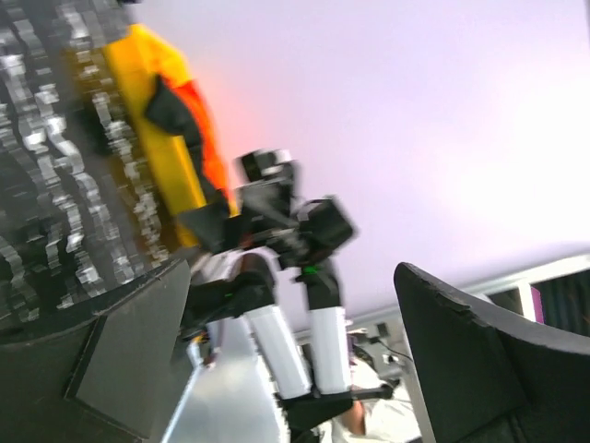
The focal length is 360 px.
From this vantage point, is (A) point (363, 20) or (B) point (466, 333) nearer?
(B) point (466, 333)

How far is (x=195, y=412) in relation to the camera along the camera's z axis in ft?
1.636

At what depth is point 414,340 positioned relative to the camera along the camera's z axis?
12.8cm

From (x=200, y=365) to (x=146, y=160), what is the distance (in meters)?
0.339

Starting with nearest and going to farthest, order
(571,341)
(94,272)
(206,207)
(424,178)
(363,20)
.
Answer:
1. (571,341)
2. (94,272)
3. (206,207)
4. (363,20)
5. (424,178)

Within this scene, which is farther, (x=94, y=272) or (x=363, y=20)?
(x=363, y=20)

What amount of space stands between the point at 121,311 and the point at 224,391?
600mm

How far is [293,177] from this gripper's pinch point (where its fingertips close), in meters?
0.318

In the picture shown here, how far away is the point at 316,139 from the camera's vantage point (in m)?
0.834

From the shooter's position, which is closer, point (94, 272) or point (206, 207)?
point (94, 272)

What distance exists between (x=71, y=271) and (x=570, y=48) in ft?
3.457

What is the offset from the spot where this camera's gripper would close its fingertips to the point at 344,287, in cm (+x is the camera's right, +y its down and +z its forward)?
(12.4, 13.9, 76.4)

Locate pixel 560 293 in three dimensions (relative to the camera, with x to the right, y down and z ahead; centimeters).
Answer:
(217.8, 56.2, 293.5)

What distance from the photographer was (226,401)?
0.620m

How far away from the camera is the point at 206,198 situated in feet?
2.084

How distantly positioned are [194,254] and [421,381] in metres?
0.614

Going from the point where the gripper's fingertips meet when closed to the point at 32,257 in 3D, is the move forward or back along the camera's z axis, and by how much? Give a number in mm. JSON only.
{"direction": "forward", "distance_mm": 151}

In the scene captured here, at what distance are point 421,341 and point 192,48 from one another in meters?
0.836

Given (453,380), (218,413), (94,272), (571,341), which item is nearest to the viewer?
(571,341)

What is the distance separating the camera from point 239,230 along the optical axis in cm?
46.3

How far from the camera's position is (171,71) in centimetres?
71.0

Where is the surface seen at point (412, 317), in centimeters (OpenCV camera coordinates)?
(4.2, 3.3, 13.0)

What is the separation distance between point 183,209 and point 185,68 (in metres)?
0.344

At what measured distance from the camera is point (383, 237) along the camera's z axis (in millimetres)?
887

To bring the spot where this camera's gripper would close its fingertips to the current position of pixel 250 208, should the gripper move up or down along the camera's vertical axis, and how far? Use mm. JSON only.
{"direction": "up", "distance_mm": 37}

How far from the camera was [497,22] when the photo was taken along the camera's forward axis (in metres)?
0.791

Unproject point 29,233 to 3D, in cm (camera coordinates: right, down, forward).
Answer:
(-22.8, 0.8, 30.3)
